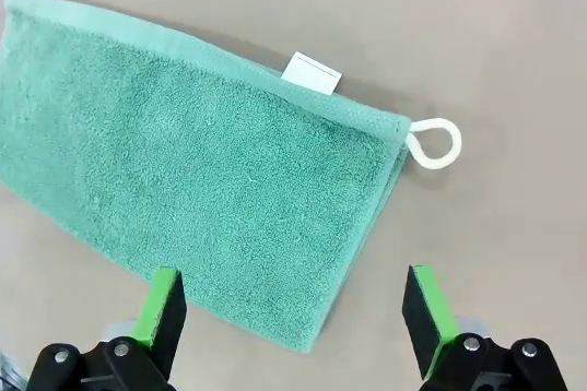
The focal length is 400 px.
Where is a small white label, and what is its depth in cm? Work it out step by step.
Location: (305, 72)
Edge pixels: (289, 64), (335, 87)
Span in the image = √((335 − 289)² + (87 − 64)²) = 51 px
Real span ≈ 3.1 cm
Distance from the camera = focal length × real span / span in the image = 400 × 3.1 / 51 = 24.3 cm
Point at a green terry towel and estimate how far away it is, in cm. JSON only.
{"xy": [172, 151], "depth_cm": 26.0}
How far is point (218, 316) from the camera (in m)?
0.257
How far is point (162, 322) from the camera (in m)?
0.105
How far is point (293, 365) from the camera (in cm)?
26.4
